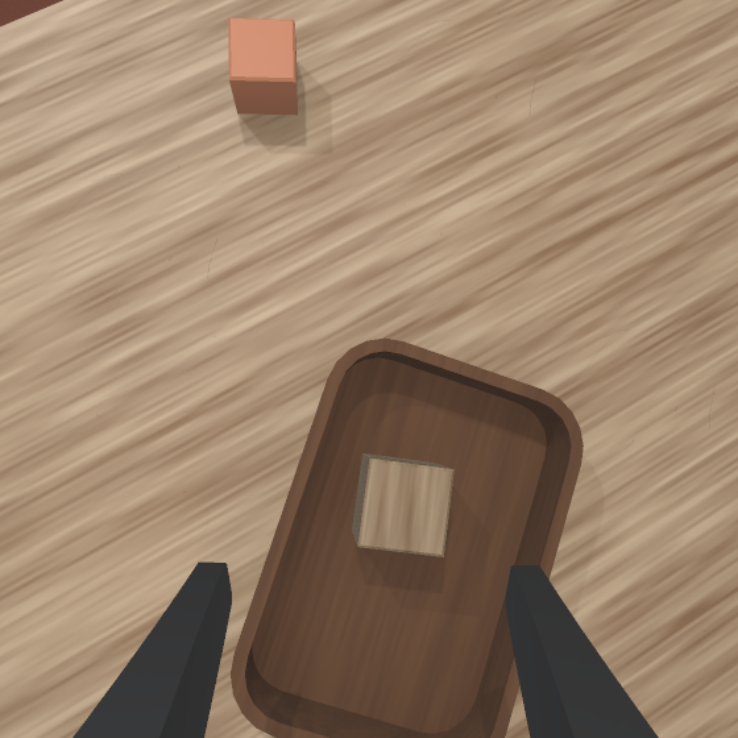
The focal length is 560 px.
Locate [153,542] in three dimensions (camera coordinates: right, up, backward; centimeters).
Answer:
(-8.6, -6.9, -22.3)

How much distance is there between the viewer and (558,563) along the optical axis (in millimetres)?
238

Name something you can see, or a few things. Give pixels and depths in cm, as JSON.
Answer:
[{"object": "block", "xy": [262, 66], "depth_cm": 21.8}, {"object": "tray", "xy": [402, 610], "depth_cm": 22.7}, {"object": "cube", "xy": [402, 505], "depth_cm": 19.9}]

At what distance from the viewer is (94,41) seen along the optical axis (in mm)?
238

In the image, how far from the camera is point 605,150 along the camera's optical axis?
25.7 centimetres

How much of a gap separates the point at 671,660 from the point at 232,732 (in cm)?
18.6

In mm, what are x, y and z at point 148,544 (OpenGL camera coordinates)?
(-88, -70, -222)

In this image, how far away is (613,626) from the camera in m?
0.24

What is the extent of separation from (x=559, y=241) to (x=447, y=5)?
0.396 feet

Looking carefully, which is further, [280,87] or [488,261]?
[488,261]

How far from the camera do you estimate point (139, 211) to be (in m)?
0.23

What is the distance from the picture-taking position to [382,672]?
22.4 centimetres

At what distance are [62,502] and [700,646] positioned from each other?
27.5 centimetres

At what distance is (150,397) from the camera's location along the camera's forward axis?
8.95 inches

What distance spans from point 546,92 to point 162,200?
7.09 inches

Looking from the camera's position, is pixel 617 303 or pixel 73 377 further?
pixel 617 303

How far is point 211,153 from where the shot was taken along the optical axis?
23.9cm

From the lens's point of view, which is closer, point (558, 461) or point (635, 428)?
point (558, 461)
